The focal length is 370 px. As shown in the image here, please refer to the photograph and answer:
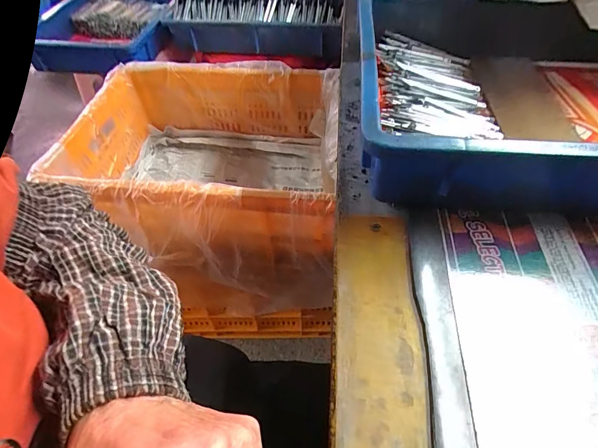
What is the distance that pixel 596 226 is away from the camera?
0.963ft

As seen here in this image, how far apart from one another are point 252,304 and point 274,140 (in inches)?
13.96

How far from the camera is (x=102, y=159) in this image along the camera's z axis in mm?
683

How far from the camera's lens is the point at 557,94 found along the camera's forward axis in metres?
0.401

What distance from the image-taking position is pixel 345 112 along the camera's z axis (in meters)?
0.422

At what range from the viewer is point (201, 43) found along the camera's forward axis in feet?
2.825

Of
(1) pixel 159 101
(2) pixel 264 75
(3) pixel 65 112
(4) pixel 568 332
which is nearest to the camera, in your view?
(4) pixel 568 332

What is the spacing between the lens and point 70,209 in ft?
0.952

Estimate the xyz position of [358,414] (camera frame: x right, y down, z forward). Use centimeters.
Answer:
(3.4, 11.0, 21.1)

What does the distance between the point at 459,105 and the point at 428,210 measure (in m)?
0.141

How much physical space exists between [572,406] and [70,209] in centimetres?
37.0

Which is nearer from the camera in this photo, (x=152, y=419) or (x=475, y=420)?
(x=152, y=419)

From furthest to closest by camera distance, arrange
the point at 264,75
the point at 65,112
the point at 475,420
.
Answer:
the point at 65,112, the point at 264,75, the point at 475,420

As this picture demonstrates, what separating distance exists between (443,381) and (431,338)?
0.089 feet

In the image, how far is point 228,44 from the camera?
0.835 metres

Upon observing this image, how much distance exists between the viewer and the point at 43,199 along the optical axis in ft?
0.949

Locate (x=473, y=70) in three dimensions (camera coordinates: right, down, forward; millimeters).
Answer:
(200, -176, 420)

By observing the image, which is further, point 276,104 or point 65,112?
point 65,112

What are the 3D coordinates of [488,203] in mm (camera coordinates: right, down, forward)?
(153, -17, 294)

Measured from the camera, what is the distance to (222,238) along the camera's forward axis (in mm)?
586

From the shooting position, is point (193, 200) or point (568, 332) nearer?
point (568, 332)

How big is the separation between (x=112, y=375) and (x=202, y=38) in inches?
33.54

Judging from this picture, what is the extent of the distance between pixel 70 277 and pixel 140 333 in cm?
8.3
